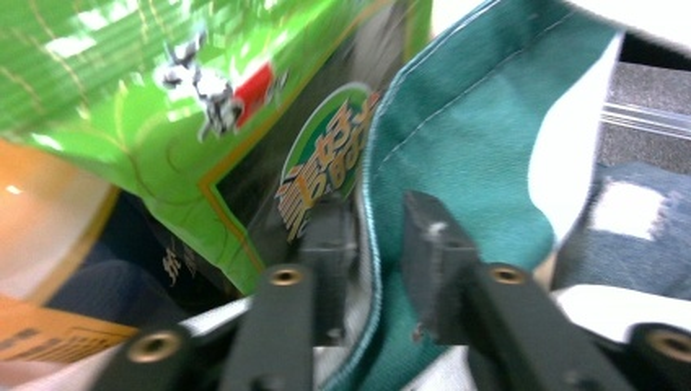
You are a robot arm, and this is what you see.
Work out how far the point at [261, 311] is from the camera's viewpoint.
Options: 61 mm | 31 mm
-> 61 mm
For the point at [479, 289] and the point at [639, 121], whose distance to the camera is larger?
Options: the point at [639, 121] | the point at [479, 289]
-> the point at [639, 121]
Quick one: depth of the point at [334, 294]?
Options: 37 mm | 79 mm
-> 79 mm
How far is the point at [268, 325] from me, looking through this camera?
Options: 122 mm | 28 mm | 58 mm | 13 mm
-> 58 mm
How far from the point at [334, 294] is the point at [261, 311] in mm? A rough figure will do.
-> 21 mm
Do you think the point at [634, 116] or the point at [499, 303] is closer to the camera?
Options: the point at [499, 303] | the point at [634, 116]
-> the point at [499, 303]
